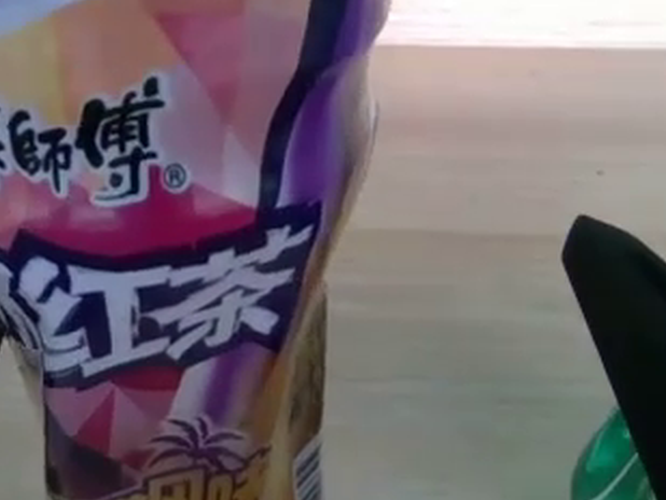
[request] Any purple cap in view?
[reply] No.
